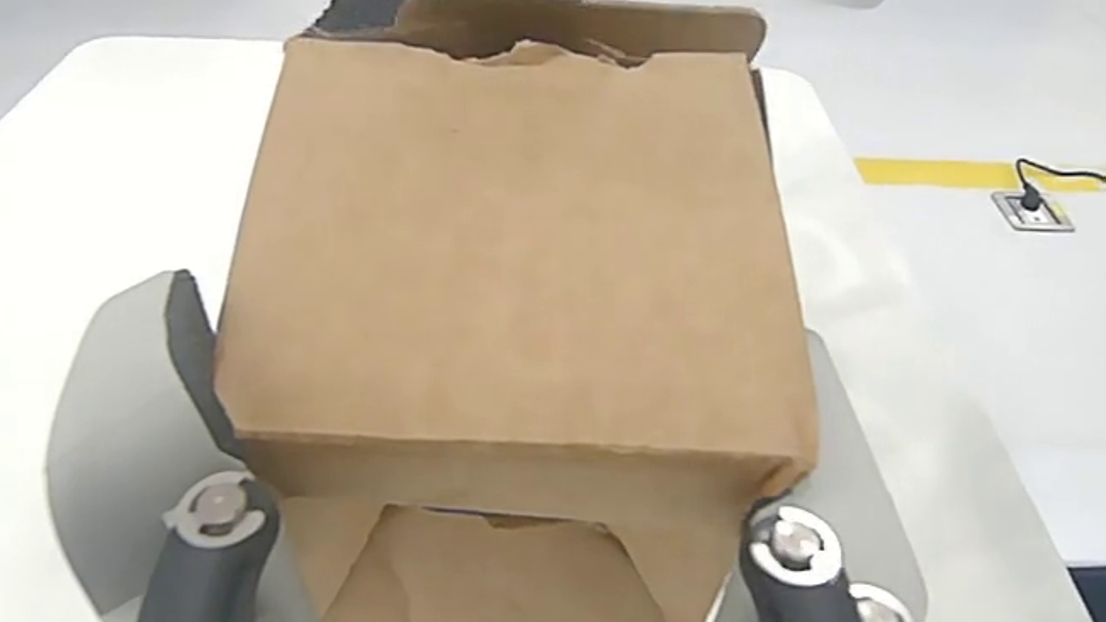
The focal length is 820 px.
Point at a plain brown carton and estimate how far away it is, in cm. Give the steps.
Pixel: (512, 369)
Edge pixels: (224, 300), (804, 337)
Size in pixels = sqrt((804 - 224)^2 + (337 - 300)^2) = 581 px
Actual size ≈ 7.7 cm
Distance = focal length * actual size / size in pixels = 820 * 7.7 / 581 = 10.9 cm
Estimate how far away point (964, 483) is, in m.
0.35
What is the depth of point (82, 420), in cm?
9.4
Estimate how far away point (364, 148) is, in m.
0.13
